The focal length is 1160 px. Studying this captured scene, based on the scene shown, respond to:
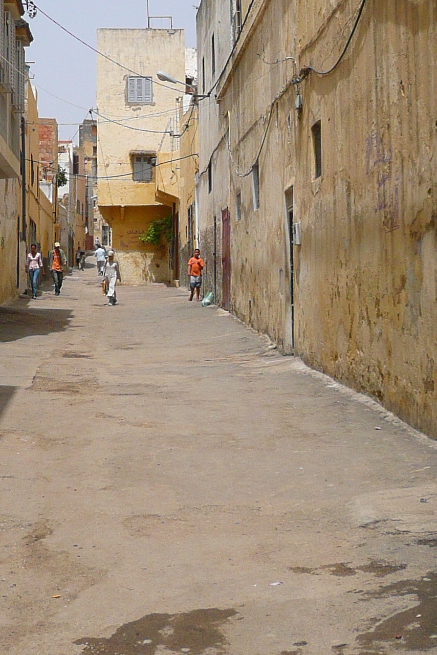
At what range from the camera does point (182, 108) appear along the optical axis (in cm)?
5105

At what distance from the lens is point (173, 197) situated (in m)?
51.1

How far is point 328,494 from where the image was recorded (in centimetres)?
802

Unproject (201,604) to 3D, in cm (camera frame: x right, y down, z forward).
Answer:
(-9, 131, 585)

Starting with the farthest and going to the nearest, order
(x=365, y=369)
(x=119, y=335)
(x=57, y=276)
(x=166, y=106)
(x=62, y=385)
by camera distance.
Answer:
(x=166, y=106)
(x=57, y=276)
(x=119, y=335)
(x=62, y=385)
(x=365, y=369)

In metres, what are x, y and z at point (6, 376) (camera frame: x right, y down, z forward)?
(-2.68, 0.62, 14.79)

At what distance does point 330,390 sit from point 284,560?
614 centimetres

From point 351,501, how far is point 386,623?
2.35 meters

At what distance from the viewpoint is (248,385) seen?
13868 millimetres

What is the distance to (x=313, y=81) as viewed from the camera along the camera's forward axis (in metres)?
14.6

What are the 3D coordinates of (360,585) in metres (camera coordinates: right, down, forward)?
(0.68, 1.23, 5.96)

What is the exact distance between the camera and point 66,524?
7.43 m

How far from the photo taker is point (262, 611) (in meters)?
5.70

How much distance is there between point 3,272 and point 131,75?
77.0ft

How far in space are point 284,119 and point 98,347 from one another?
5.07m

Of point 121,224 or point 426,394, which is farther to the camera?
point 121,224

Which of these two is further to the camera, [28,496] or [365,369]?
[365,369]

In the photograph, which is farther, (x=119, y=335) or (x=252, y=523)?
(x=119, y=335)

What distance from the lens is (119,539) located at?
707 centimetres

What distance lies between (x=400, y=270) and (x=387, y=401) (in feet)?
4.26

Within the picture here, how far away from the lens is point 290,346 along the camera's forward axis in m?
16.8

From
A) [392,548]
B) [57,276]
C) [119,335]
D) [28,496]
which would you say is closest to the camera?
[392,548]

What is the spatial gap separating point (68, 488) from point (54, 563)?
5.97 feet
